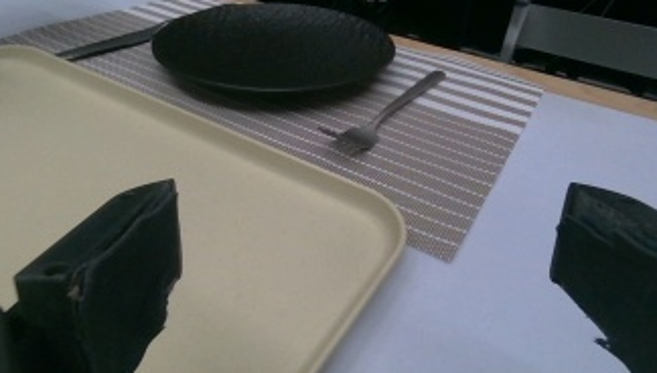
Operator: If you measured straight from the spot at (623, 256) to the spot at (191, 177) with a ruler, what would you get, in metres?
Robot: 0.223 metres
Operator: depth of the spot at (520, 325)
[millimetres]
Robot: 194 millimetres
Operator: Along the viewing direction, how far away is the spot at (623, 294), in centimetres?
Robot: 7.6 centimetres
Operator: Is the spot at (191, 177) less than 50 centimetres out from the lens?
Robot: Yep
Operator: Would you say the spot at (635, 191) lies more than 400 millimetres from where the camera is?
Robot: Nope
